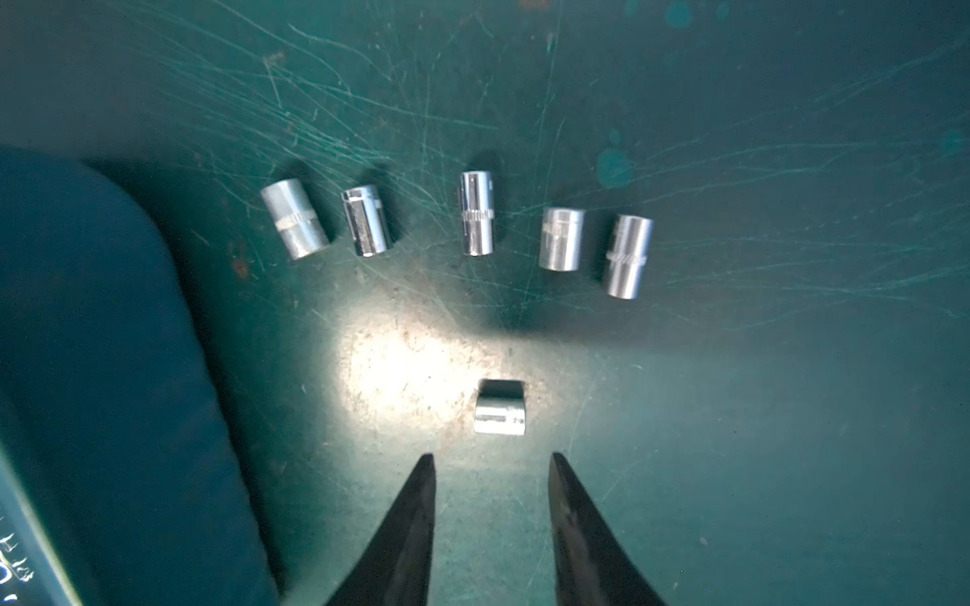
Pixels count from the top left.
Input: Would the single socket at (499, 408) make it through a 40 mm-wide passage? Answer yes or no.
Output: yes
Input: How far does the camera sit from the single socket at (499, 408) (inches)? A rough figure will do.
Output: 5
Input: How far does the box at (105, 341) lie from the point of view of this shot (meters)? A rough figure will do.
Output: 0.09
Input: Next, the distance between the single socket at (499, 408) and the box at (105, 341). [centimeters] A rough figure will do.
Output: 12
